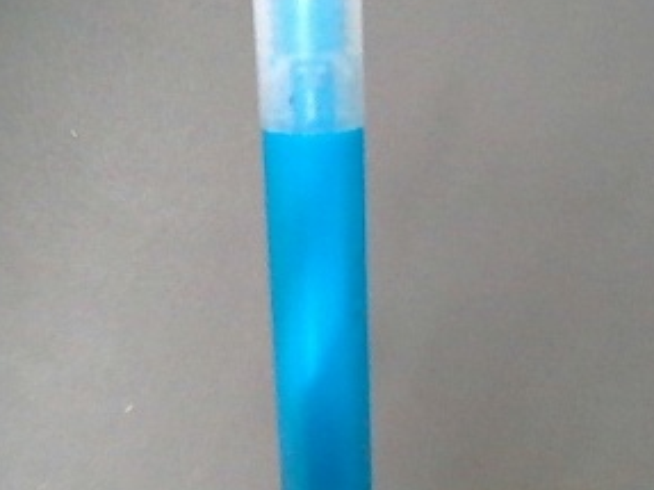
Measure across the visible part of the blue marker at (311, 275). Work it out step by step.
Physical size ≈ 1.4 cm
Edges: (271, 278), (364, 272)
Apparent size = √((364 - 271)² + (278 - 272)²) = 93 px
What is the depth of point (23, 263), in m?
0.47
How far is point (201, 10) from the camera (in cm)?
41.3
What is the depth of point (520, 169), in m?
0.45
